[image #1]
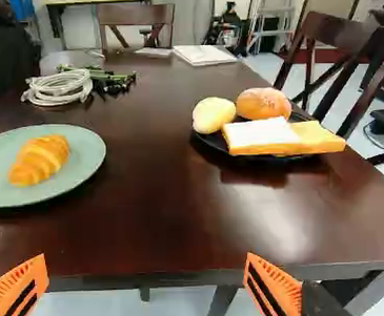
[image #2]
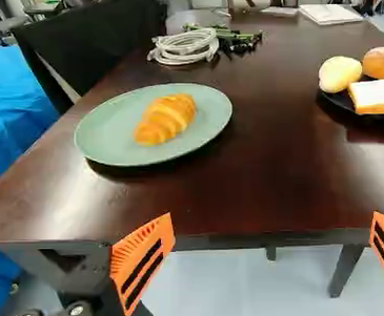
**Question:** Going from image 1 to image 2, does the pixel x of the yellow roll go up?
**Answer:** yes

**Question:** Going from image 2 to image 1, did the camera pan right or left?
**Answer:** right

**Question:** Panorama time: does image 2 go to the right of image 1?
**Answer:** no

